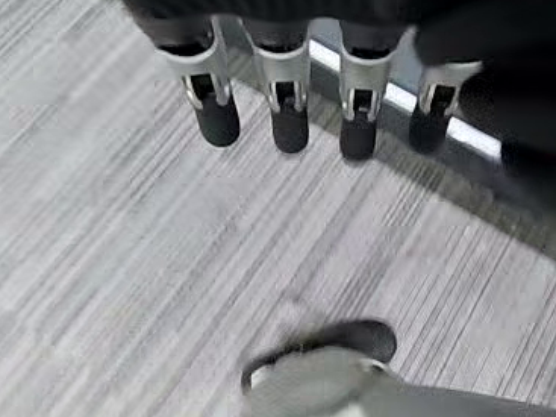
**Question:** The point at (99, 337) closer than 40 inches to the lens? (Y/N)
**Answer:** Y

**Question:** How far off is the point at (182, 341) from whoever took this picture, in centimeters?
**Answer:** ~57.7 centimeters

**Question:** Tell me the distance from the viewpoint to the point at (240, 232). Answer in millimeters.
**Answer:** ~619 millimeters

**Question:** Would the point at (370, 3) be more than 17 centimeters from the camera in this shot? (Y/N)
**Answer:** N

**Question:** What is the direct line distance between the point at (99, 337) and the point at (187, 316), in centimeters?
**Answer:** ~10.1 centimeters

